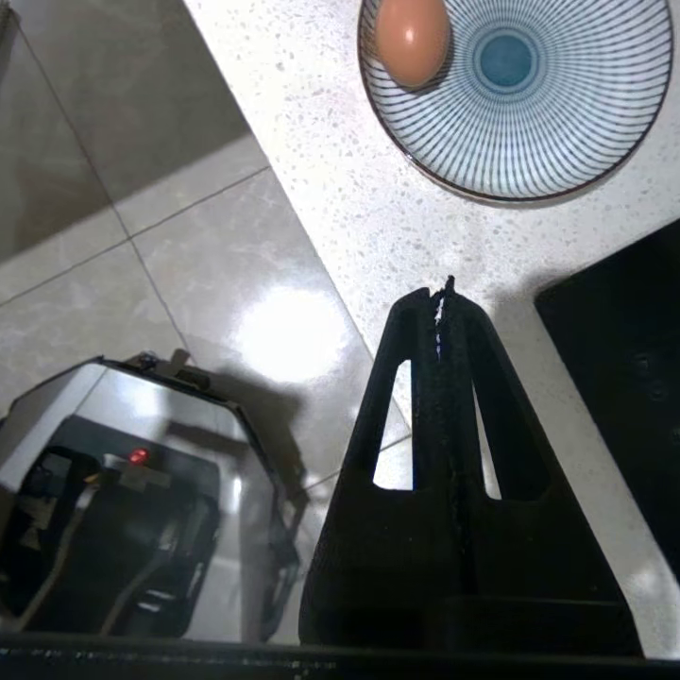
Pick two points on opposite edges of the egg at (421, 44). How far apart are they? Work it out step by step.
Actual size ≈ 4.0 cm
Endpoints: (375, 44), (448, 44)
Size in the image = 448 − 375 = 73 px
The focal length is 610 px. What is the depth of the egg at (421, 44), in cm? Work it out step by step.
Depth = focal length × actual size / size in the image = 610 × 4.0 / 73 = 33.4 cm
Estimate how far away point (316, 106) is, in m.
0.373
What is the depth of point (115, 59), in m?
1.178
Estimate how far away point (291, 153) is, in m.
0.374
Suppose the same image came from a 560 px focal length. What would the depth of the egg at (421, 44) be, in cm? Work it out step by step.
Depth = focal length × actual size / size in the image = 560 × 4.0 / 73 = 30.7 cm
